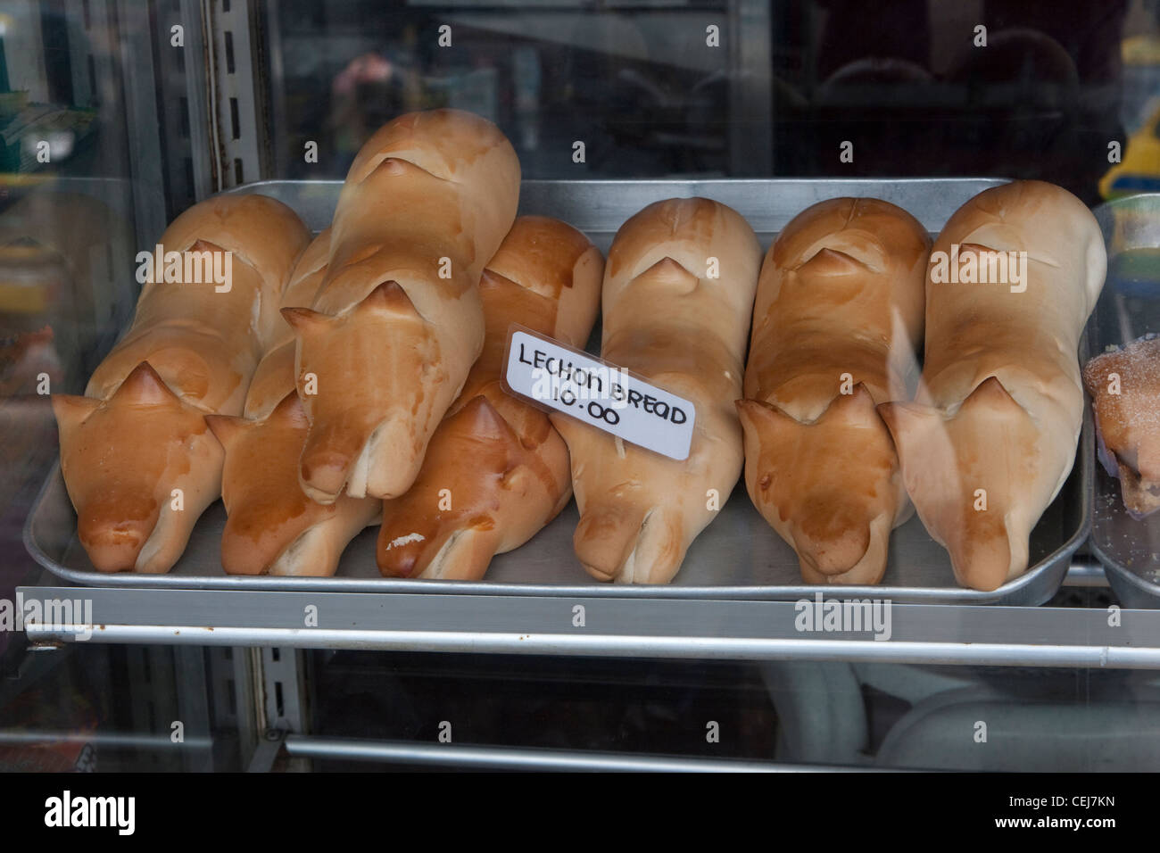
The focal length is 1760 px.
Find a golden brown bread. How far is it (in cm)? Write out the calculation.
Location: (1000, 376)
Edges: (965, 585), (1035, 181)
Span in the image = √((1035 - 965)² + (585 - 181)²) = 410 px
Physical span ≈ 17.9 cm
Distance from the camera = focal length · physical span / span in the image = 1760 · 17.9 / 410 = 76.8 cm
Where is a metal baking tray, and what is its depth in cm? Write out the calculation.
Location: (723, 544)
Edges: (33, 512), (1089, 431)
Span in the image = √((1089 - 33)² + (512 - 431)²) = 1059 px
Physical span ≈ 47.4 cm
Distance from the camera = focal length · physical span / span in the image = 1760 · 47.4 / 1059 = 78.8 cm
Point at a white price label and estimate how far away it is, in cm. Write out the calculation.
Location: (600, 394)
Edges: (509, 353), (691, 436)
Span in the image = √((691 - 509)² + (436 - 353)²) = 200 px
Physical span ≈ 8.7 cm
Distance from the camera = focal length · physical span / span in the image = 1760 · 8.7 / 200 = 76.6 cm
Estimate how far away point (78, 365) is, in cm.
88.1
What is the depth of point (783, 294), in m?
0.849
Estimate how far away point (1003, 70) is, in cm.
93.6
